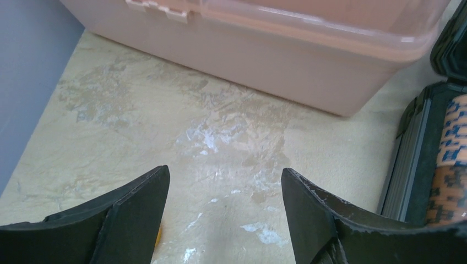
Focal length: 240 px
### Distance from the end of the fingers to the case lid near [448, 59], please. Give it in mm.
~223 millimeters

